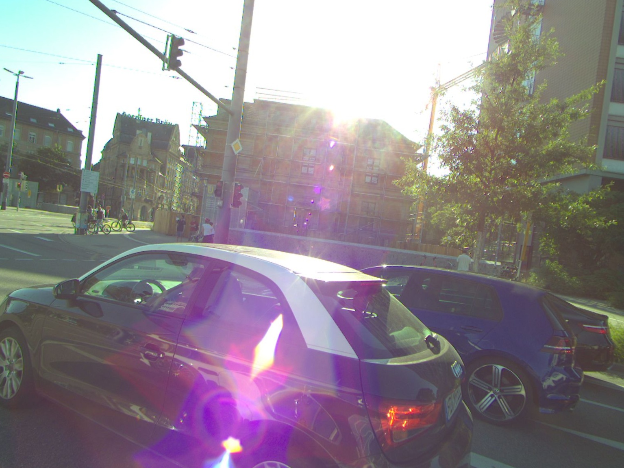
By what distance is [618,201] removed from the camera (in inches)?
979

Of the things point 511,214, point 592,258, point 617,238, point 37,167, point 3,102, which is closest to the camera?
point 511,214

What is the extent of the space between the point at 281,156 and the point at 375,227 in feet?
36.0

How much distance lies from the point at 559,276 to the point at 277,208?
74.7ft

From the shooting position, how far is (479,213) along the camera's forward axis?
9598 millimetres

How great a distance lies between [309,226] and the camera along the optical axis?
37706 mm

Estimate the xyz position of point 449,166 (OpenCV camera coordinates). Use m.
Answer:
(3.17, -1.50, 9.45)

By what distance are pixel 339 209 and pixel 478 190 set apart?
29.1m

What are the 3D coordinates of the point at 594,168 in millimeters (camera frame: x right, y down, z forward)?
(5595, -1238, 8184)

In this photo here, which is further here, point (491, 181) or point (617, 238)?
point (617, 238)

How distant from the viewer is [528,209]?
8779 millimetres

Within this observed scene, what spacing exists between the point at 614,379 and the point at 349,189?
31.8m

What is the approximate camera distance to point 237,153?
1372 cm

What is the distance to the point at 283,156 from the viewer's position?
37.5 meters

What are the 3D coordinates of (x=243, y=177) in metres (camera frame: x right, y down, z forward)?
(-6.34, -5.00, 36.97)

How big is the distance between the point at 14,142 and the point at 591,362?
94759mm

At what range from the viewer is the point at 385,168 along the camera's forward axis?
3843cm

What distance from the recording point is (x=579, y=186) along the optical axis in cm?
2775

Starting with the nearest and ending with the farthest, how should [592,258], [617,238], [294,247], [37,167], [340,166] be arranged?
[294,247] → [617,238] → [592,258] → [340,166] → [37,167]

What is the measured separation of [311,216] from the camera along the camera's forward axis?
37.7 m

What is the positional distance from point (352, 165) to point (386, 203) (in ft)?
15.4

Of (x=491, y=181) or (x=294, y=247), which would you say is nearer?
(x=491, y=181)

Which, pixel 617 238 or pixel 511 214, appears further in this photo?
pixel 617 238
